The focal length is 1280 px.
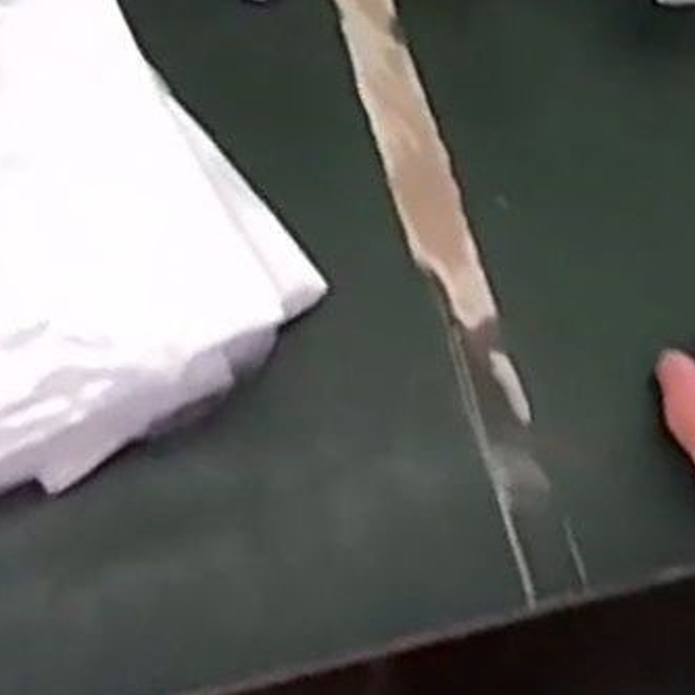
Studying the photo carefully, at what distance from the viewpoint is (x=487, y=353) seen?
21.24 inches

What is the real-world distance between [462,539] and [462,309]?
0.309 feet

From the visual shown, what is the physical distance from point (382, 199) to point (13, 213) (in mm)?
162

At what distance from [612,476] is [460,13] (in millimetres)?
222

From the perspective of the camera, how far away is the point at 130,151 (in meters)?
0.503

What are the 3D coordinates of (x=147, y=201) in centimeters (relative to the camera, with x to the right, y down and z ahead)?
(-7.9, -5.7, 49.7)

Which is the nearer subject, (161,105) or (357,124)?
(161,105)

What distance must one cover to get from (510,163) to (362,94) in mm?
73

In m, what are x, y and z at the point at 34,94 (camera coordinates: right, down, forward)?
(-0.127, -0.102, 0.503)

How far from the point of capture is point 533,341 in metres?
0.544

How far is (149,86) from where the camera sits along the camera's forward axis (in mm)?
514

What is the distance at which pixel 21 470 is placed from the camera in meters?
0.489

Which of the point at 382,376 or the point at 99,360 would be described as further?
the point at 382,376

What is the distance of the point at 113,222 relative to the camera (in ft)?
1.613

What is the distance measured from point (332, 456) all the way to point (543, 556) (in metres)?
0.091

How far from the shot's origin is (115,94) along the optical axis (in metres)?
0.509

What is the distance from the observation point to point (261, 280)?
493mm

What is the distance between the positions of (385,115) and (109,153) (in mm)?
133

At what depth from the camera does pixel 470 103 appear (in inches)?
22.67

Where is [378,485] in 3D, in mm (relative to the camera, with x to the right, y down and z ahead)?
(12, 55, 528)
